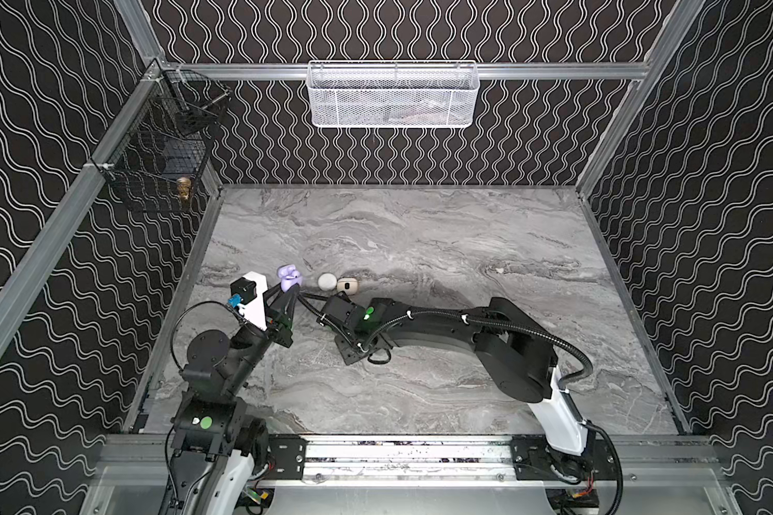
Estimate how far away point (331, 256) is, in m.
1.07
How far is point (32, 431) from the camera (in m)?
0.61
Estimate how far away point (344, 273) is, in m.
1.03
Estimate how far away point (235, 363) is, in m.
0.56
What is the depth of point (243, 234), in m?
1.11
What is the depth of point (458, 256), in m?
1.07
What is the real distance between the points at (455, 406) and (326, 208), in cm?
65.3
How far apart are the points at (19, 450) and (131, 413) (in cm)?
28.2
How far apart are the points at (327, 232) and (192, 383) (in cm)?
63.9
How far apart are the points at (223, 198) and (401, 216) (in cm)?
56.7
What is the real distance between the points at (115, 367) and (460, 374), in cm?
74.1
